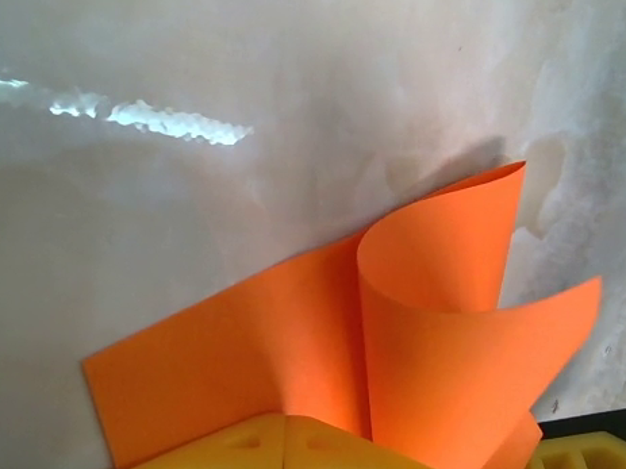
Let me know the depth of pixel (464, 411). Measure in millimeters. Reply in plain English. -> Pixel (464, 411) is at a depth of 92mm.
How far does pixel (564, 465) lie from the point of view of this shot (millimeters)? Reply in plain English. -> In this image, the depth of pixel (564, 465) is roughly 139mm.
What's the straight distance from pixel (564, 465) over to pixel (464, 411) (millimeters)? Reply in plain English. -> The segment joining pixel (564, 465) and pixel (464, 411) has a length of 68mm.
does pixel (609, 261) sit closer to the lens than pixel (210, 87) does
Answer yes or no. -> no
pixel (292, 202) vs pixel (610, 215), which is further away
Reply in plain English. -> From the camera's viewpoint, the farther of pixel (292, 202) and pixel (610, 215) is pixel (610, 215).
